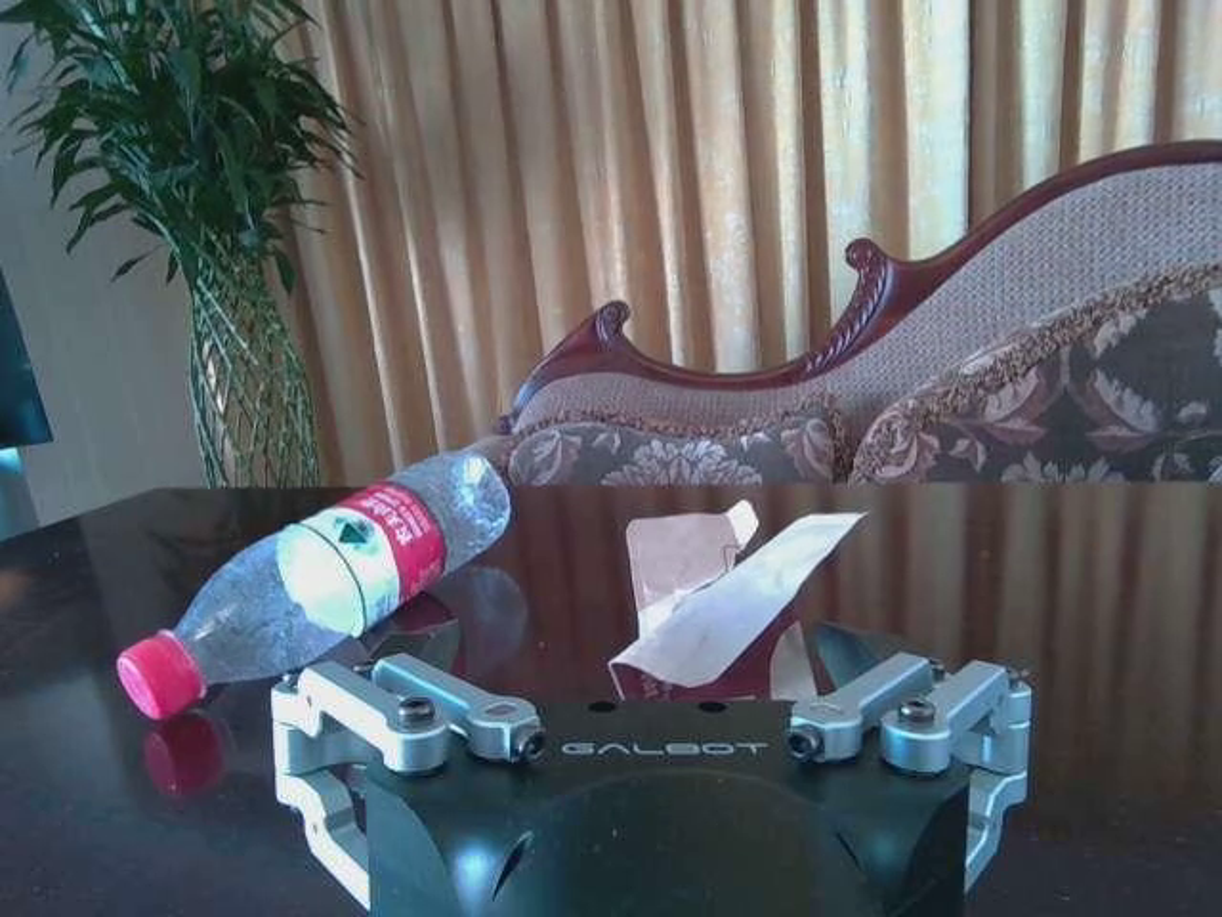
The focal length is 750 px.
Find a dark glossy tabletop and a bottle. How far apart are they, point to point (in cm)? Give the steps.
Dark glossy tabletop: at (1070, 574), depth ≈ 34.5 cm
Bottle: at (317, 581), depth ≈ 34.4 cm
Difference in the image plane ≈ 34.9 cm
Depth difference = 34.5 - 34.4 = 0.1 cm
Distance = sqrt(difference in the image plane^2 + depth difference^2) = sqrt(34.9^2 + 0.1^2) = 34.9 cm
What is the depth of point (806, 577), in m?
0.371
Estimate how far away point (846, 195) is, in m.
1.996
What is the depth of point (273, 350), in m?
2.003
